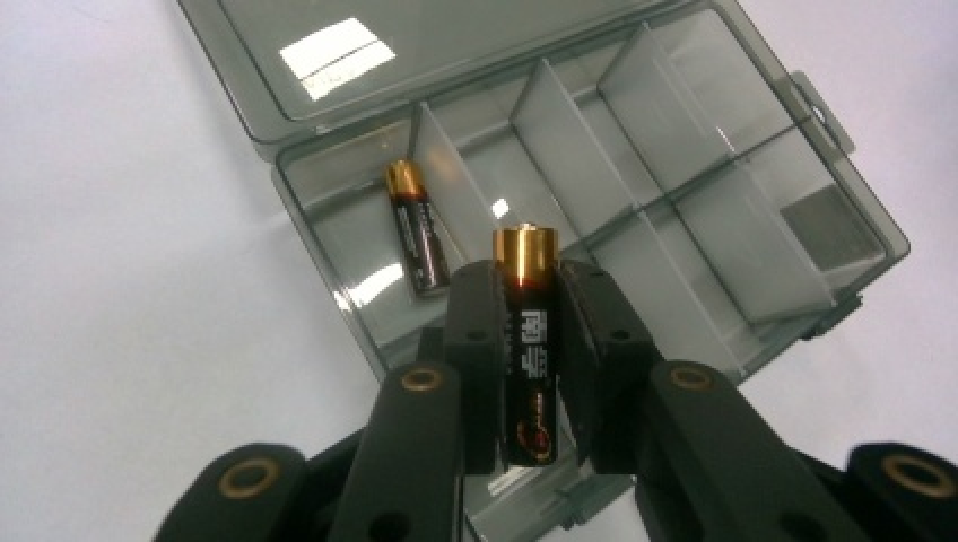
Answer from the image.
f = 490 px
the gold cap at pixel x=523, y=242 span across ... 11 mm.
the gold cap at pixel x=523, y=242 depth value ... 90 mm.
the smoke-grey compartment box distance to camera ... 220 mm.
